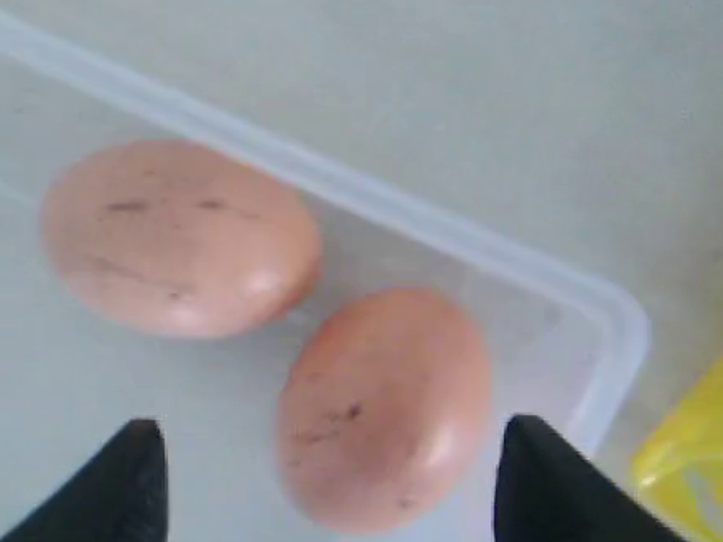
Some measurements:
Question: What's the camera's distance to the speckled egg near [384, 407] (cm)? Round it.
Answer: Around 16 centimeters.

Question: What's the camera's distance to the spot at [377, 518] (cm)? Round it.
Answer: Around 16 centimeters.

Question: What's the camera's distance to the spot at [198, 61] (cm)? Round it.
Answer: Around 20 centimeters.

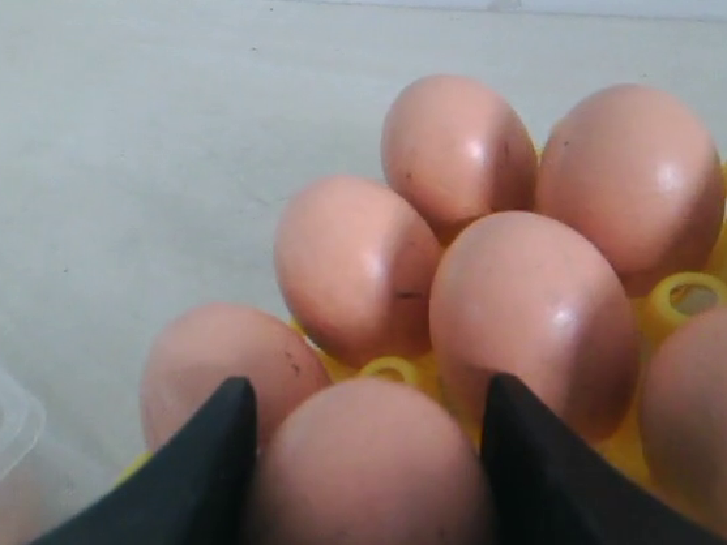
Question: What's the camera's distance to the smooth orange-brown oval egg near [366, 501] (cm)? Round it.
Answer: Around 9 centimeters.

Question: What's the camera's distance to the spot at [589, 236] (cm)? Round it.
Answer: Around 14 centimeters.

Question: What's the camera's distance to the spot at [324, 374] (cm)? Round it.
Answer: Around 15 centimeters.

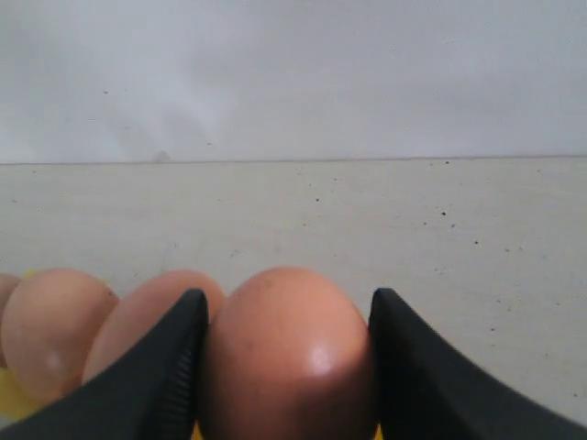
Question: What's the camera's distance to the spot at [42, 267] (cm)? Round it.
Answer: Around 31 centimeters.

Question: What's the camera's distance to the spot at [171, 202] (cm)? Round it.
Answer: Around 31 centimeters.

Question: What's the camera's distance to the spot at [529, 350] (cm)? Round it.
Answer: Around 15 centimeters.

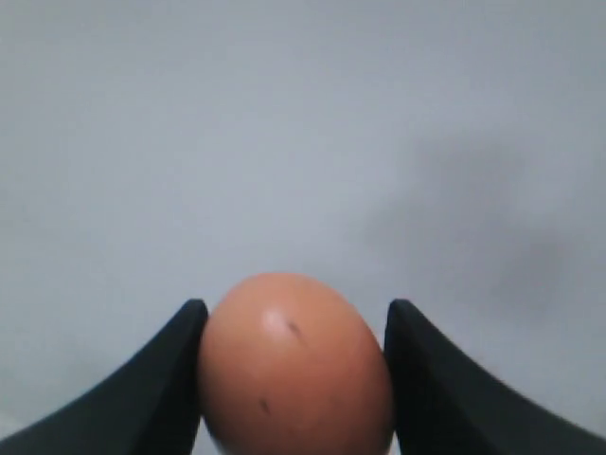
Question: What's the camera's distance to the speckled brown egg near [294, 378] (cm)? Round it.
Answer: Around 8 centimeters.

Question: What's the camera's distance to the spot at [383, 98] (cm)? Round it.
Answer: Around 34 centimeters.

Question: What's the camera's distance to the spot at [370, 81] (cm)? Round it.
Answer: Around 33 centimeters.

